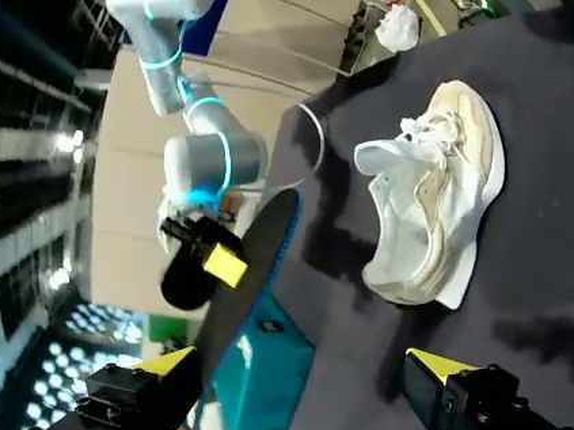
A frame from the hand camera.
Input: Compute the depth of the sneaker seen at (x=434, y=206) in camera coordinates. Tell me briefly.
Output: The sneaker seen at (x=434, y=206) lies at roughly 25.3 cm from the camera.
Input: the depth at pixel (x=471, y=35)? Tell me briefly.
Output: Relative to the camera, pixel (x=471, y=35) sits at a depth of 31.5 cm.
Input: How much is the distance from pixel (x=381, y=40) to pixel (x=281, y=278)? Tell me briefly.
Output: The vector from pixel (x=381, y=40) to pixel (x=281, y=278) has a length of 172.7 cm.
